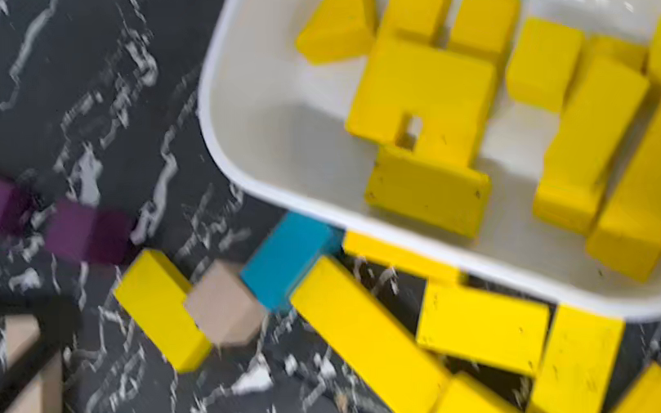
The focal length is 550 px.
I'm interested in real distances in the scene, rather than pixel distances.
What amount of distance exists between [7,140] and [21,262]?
0.078 m

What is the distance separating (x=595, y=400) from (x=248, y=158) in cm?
19.0

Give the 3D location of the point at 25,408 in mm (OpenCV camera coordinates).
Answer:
(-161, 104, 342)

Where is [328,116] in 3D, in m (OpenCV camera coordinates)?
(0.002, -0.047, 0.317)

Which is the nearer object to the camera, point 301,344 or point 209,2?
point 301,344

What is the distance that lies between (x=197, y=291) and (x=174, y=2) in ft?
0.599

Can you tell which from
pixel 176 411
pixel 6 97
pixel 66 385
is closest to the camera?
pixel 176 411

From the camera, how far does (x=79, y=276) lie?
36.6cm

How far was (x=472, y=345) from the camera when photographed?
0.253m

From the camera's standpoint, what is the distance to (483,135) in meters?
0.274

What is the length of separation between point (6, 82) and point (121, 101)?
0.093m

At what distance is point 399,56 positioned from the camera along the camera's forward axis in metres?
0.278

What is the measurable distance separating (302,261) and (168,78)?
0.511 ft

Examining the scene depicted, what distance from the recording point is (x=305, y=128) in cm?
31.6

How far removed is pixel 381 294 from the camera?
289 millimetres

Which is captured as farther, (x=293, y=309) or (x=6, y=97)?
(x=6, y=97)

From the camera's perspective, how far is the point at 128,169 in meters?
0.367

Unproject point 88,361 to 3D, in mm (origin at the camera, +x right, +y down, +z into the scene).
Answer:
(-133, 83, 352)

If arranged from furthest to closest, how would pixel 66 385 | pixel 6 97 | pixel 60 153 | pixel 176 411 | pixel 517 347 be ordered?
pixel 6 97 > pixel 60 153 > pixel 66 385 > pixel 176 411 > pixel 517 347

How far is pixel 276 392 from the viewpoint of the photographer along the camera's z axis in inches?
11.94

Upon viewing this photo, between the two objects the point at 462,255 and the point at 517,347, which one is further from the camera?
the point at 517,347

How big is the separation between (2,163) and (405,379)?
0.981ft

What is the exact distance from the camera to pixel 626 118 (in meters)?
0.217
